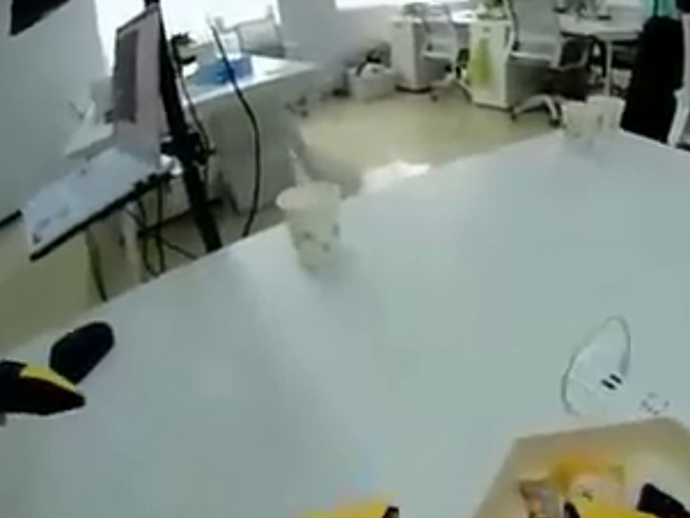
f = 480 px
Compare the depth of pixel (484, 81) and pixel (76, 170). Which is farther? pixel (484, 81)
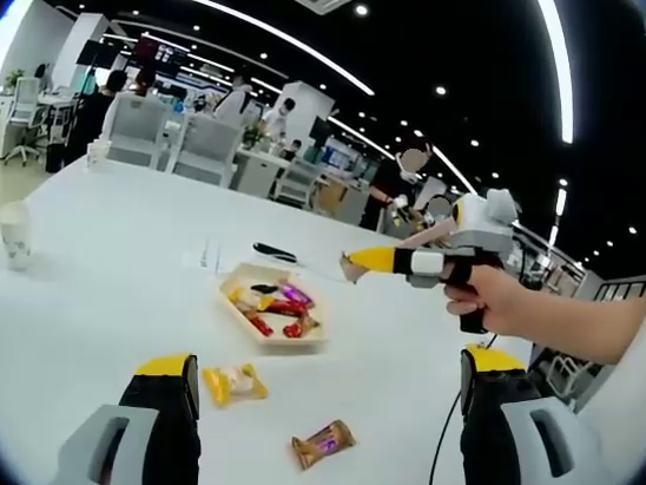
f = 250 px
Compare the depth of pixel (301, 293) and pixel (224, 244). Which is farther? pixel (224, 244)
